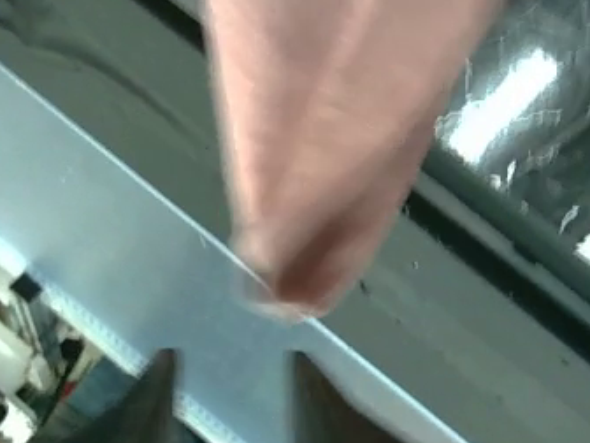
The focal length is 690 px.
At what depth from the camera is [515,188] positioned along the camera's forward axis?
0.229 meters

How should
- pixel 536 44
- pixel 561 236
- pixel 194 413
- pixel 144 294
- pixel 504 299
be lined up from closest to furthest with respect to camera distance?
pixel 536 44 < pixel 561 236 < pixel 504 299 < pixel 144 294 < pixel 194 413

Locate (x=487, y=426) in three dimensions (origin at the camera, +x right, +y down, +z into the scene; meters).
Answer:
(0.096, 0.103, 0.346)

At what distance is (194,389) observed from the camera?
2.157 ft

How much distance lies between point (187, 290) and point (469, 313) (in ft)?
0.774

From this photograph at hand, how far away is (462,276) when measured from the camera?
10.78 inches

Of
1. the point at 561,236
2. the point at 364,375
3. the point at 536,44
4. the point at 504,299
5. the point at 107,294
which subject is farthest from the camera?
the point at 107,294

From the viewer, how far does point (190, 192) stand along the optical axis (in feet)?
1.176

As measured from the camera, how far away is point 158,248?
1.458 ft

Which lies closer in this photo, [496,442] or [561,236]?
[561,236]

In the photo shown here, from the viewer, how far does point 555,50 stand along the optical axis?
0.613 ft

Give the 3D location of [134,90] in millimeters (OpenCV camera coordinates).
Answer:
(-75, -61, 320)

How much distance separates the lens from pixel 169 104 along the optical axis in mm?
311

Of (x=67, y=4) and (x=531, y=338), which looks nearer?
(x=531, y=338)

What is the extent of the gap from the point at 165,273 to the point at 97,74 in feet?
0.580

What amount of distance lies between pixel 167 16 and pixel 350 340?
191 mm

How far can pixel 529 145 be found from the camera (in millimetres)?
213

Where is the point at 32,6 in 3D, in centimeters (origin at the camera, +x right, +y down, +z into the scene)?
(-12.3, -10.1, 32.0)

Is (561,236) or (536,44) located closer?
(536,44)

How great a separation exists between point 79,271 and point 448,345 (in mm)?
393

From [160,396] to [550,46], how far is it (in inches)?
5.24

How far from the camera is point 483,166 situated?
0.755ft
